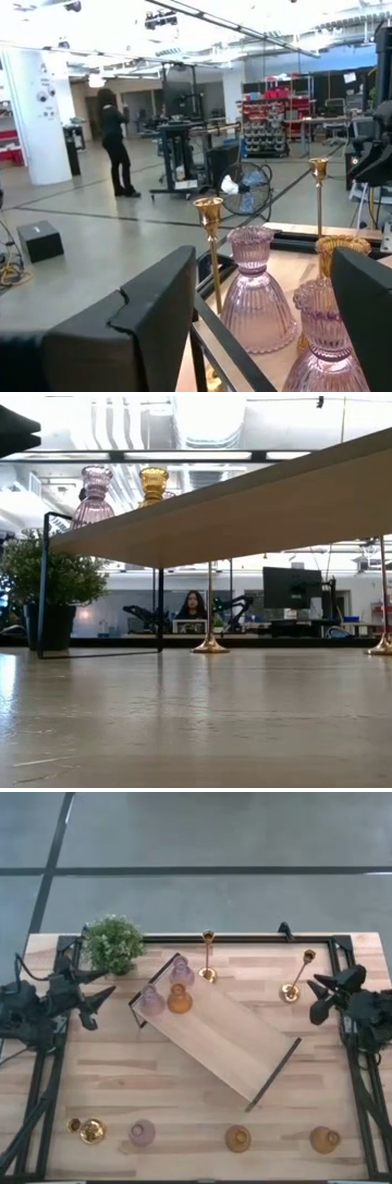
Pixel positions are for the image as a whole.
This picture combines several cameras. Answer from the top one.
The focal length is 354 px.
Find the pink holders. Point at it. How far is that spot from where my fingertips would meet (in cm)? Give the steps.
Where the fingertips would meet: pixel (265, 260), depth ≈ 11.0 cm
Pink holders: pixel (257, 289), depth ≈ 30.3 cm
Forward = object depth − fingertip depth = 30.3 − 11.0 = 19.3 cm
Right of the fingertips ≈ 1.1 cm
Down from the fingertips ≈ 5.8 cm
Distance = √(forward² + right² + down²) = √(19.3² + 1.1² + 5.8²) = 20.2 cm
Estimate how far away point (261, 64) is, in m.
4.793
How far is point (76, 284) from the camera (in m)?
2.340
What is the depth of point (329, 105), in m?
4.584
